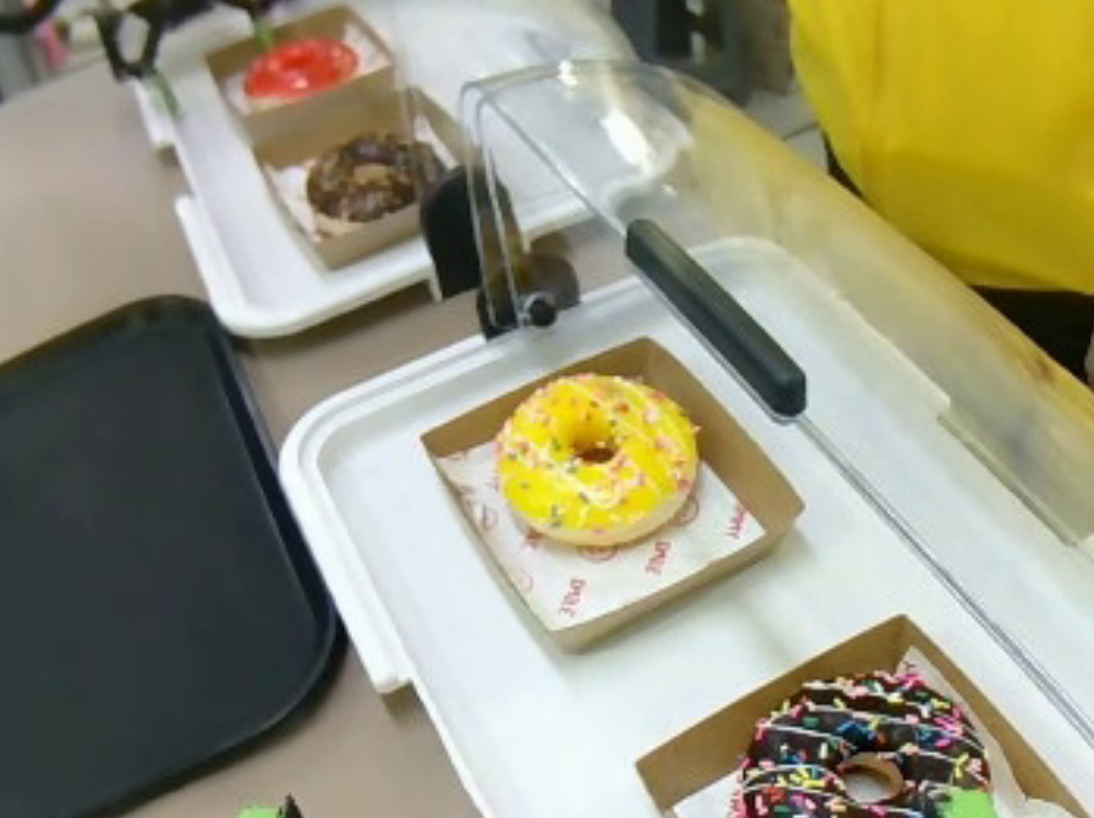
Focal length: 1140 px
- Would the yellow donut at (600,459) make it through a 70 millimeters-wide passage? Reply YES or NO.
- NO
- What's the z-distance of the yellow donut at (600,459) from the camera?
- The camera is 531 millimeters from the yellow donut at (600,459).
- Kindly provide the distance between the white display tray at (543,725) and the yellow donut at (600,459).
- Roughly 132 millimeters in a straight line.
